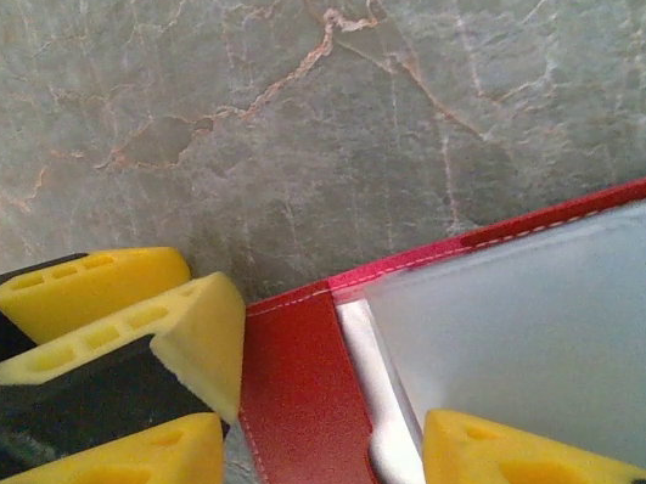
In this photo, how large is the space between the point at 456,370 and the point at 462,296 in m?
0.018

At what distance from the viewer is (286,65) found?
0.392ft

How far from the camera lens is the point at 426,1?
9.1cm

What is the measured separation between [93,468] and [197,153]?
0.354 ft

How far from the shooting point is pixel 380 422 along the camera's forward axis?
0.414ft

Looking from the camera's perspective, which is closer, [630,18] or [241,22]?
[630,18]

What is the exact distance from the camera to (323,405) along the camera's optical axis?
141 mm

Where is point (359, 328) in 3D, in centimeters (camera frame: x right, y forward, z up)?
(0.9, 12.2, -2.2)

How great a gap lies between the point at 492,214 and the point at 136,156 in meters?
0.142

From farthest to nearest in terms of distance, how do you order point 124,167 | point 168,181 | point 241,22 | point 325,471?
point 124,167 > point 168,181 > point 325,471 > point 241,22

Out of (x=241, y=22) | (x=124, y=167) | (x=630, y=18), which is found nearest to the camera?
(x=630, y=18)

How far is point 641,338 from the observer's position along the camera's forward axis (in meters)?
0.079

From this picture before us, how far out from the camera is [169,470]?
6.8 cm

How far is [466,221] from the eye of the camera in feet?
0.324

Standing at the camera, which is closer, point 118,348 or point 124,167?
point 118,348

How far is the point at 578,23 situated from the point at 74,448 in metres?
0.126

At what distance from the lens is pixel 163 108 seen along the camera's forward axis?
0.533 ft

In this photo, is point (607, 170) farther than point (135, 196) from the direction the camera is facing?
No

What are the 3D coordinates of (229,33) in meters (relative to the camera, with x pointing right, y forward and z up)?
(-0.026, 0.130, 0.057)

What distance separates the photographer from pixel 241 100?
135mm

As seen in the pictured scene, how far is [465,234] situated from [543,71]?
0.109 feet

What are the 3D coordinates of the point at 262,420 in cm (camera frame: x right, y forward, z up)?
(-2.1, 16.5, -6.3)

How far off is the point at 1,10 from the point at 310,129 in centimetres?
21.2
